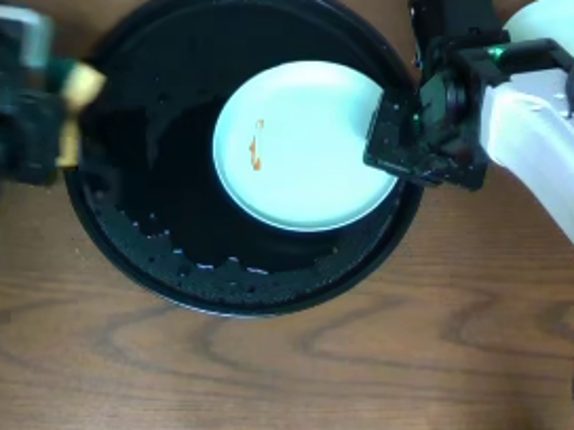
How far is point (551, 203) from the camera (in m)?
0.575
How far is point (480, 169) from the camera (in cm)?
82.1
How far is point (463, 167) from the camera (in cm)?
82.1
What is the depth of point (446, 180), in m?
0.818
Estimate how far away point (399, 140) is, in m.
0.823
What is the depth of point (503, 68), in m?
0.637
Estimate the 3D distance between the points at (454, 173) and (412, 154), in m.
0.043
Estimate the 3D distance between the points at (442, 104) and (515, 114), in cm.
7.2
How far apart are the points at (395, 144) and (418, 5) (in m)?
0.128
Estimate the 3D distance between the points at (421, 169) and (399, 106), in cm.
5.7
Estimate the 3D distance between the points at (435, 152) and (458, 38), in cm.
10.4
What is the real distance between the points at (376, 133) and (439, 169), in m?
0.060
